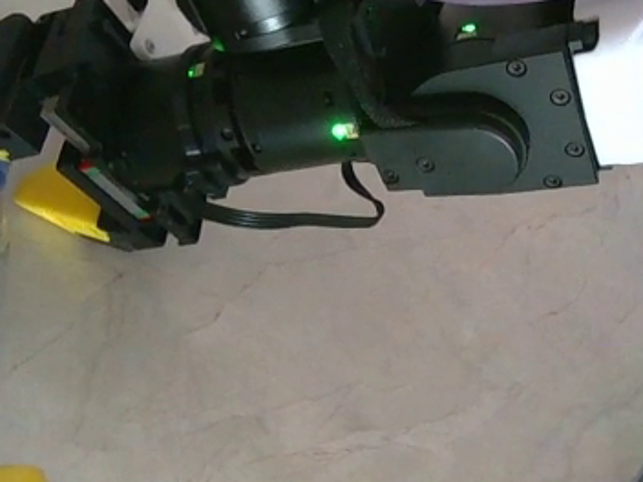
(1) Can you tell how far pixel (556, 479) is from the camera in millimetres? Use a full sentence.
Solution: Pixel (556, 479) sits 431 mm from the camera.
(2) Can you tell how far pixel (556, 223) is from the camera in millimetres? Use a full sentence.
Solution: Pixel (556, 223) sits 550 mm from the camera.
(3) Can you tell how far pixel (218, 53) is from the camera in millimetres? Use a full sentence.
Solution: Pixel (218, 53) sits 288 mm from the camera.
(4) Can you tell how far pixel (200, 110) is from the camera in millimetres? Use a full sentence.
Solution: Pixel (200, 110) sits 286 mm from the camera.
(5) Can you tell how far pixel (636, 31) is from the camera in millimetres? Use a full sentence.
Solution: Pixel (636, 31) sits 202 mm from the camera.
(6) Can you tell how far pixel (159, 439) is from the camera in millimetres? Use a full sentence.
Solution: Pixel (159, 439) sits 354 mm from the camera.
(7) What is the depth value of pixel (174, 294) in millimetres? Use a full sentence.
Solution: Pixel (174, 294) appears at a camera distance of 394 mm.
